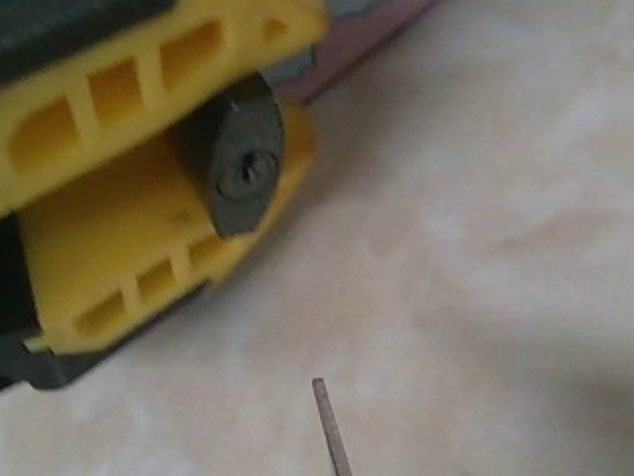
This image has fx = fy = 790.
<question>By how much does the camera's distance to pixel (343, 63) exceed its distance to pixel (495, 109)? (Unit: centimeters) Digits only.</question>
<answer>2.7</answer>
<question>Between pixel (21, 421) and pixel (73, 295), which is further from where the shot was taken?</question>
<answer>pixel (21, 421)</answer>
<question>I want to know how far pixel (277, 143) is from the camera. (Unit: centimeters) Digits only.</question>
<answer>13.1</answer>
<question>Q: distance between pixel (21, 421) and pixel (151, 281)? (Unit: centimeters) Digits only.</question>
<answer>11.6</answer>
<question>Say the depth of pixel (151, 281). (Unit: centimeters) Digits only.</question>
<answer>14.1</answer>
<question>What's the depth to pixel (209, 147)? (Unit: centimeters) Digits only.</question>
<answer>12.4</answer>
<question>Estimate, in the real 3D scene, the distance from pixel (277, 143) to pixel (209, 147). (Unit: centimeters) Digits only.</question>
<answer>1.2</answer>
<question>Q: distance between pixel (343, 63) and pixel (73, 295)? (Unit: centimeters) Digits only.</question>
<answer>8.3</answer>
